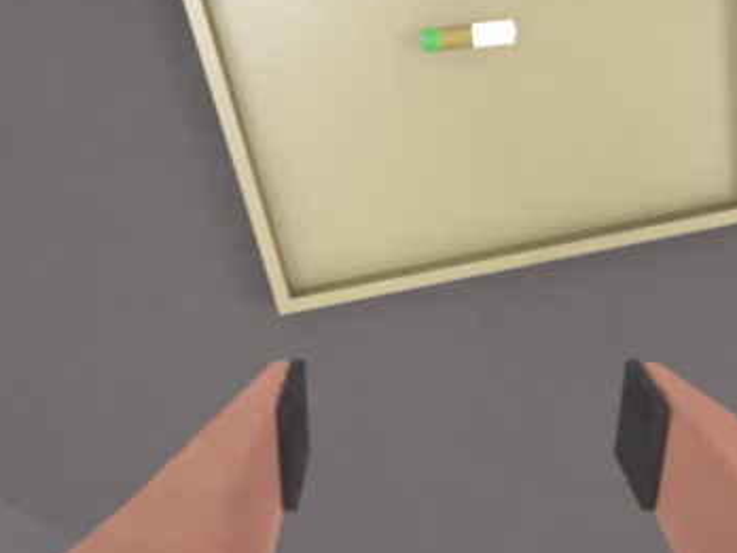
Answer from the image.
What depth would a depth sensor at the camera report for the tray at pixel (488,132)? (in centimetres) Just the number. Answer: 35.7
What distance is the battery at pixel (469,37) from the camera at? (in centimetres) Just the number. Answer: 33.0
How far away does the spot at pixel (41,467) sit from the point where this was shot? (in centimetres) Just the number. Answer: 44.7
Please verify whether the lens is less than 77 cm from the spot at pixel (422,244). Answer yes or no. Answer: yes
